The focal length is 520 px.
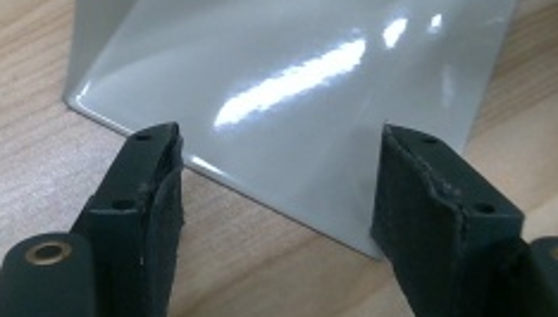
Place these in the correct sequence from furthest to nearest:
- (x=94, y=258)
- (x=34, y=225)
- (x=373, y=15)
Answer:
1. (x=373, y=15)
2. (x=34, y=225)
3. (x=94, y=258)

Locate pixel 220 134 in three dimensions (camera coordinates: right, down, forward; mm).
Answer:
(-13, -5, 116)

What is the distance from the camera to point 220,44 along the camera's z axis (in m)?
0.123

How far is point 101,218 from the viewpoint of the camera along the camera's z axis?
0.069 m

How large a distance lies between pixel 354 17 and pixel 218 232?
63 mm

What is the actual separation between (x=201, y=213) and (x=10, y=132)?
0.047 meters

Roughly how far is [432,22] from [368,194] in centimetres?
4.9

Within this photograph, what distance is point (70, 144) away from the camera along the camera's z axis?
0.365 ft

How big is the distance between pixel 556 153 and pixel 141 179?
0.316ft

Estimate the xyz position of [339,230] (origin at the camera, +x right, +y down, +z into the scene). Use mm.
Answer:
(13, 15, 112)

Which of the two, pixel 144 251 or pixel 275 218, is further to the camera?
pixel 275 218

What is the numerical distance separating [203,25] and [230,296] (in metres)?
0.064

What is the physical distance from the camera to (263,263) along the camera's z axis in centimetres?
10.8

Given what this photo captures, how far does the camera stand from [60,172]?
0.109 metres

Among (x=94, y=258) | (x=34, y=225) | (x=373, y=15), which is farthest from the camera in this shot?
(x=373, y=15)

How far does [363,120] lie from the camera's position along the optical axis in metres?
0.121

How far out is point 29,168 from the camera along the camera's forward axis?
10.8cm

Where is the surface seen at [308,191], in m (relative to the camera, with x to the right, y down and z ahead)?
(0.006, 0.007, 0.114)

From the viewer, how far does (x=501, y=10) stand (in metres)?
0.136

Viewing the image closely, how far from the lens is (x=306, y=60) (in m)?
0.125

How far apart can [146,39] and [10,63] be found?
1.27 inches

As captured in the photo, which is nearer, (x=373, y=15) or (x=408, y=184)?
(x=408, y=184)

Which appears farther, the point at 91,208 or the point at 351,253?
the point at 351,253
